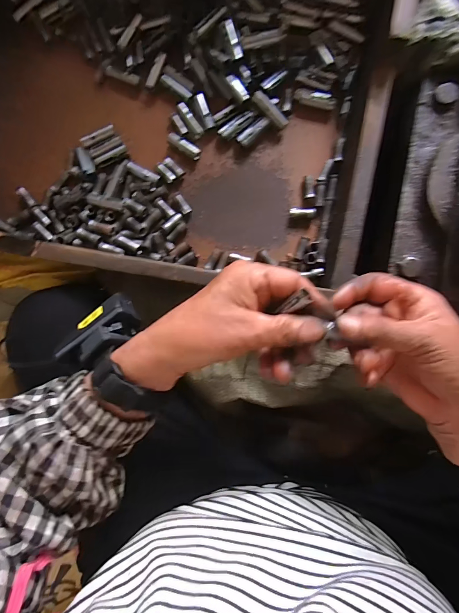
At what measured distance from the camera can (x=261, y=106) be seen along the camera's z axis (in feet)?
1.107

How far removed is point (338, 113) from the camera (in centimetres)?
35.3

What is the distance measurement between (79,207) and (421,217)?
1.126 ft

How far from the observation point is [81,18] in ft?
1.132

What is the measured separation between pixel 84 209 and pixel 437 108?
36.2 cm

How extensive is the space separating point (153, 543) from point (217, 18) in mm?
478

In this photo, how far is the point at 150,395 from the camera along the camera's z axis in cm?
25.2

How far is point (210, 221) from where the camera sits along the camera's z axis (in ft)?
1.200

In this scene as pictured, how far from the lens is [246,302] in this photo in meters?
0.230

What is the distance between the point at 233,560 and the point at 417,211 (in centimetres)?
34.2

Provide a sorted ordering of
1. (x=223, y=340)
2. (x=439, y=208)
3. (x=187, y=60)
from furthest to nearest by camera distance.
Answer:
(x=187, y=60), (x=439, y=208), (x=223, y=340)

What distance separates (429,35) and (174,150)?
26.4cm

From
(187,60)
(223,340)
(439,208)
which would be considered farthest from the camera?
(187,60)

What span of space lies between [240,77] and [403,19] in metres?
0.146

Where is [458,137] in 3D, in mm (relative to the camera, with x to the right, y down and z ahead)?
(210, -155, 303)

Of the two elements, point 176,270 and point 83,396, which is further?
point 176,270

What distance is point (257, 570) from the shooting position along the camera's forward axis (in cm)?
24.0

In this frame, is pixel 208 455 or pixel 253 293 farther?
pixel 208 455

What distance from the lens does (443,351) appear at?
0.213 m

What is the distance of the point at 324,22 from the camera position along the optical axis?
13.08 inches

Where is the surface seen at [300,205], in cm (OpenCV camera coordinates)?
(7.7, -10.9, 35.7)

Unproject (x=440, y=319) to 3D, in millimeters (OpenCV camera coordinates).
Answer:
(148, 9, 231)

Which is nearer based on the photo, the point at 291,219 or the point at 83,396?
the point at 83,396
